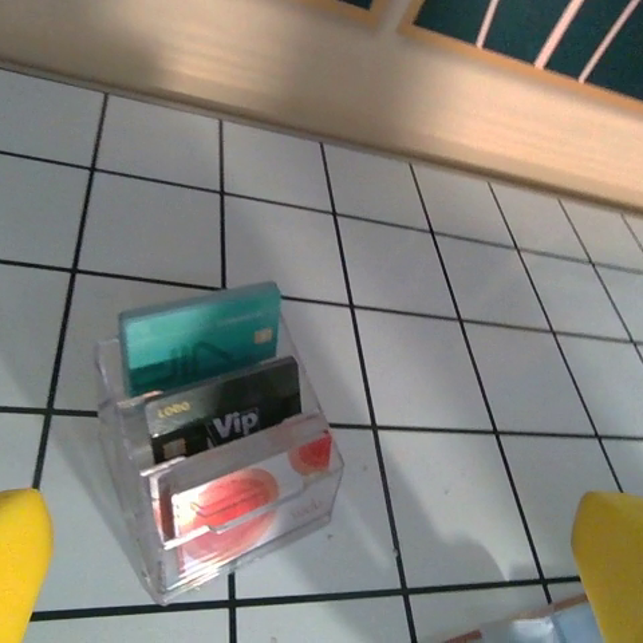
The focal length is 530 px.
Is 'go right' good advice for getting the gripper to the black VIP card at [228, 418], judging by the camera view?
(A) yes
(B) no
B
Which side of centre would the teal card at [200, 346] appear on in a copy of this photo wrongly mirrored left-to-right once, left or right?
(A) right
(B) left
A
